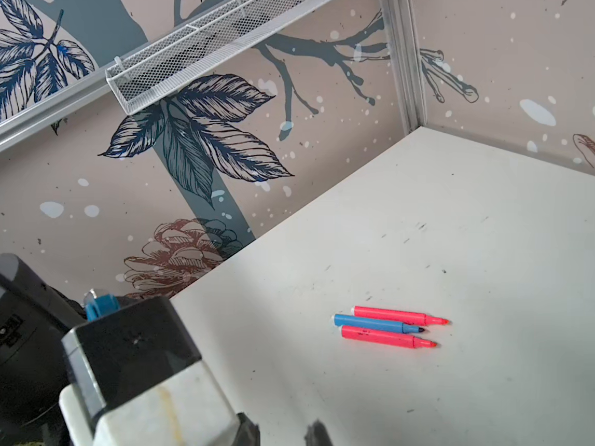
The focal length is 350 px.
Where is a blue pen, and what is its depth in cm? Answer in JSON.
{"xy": [376, 325], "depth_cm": 45.8}
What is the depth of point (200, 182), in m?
0.698
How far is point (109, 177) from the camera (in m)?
0.626
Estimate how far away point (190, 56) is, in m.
0.555
